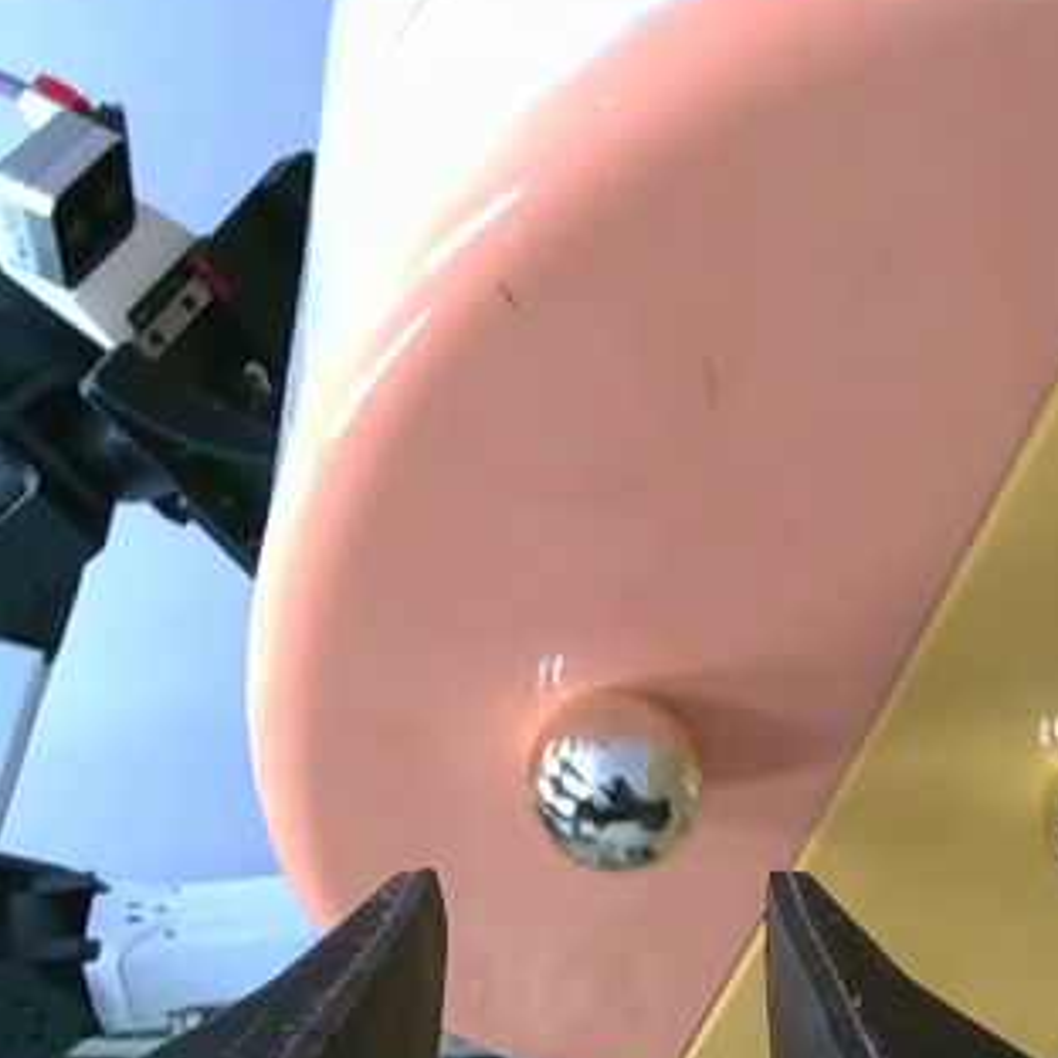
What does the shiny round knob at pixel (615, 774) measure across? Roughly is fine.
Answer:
2 cm
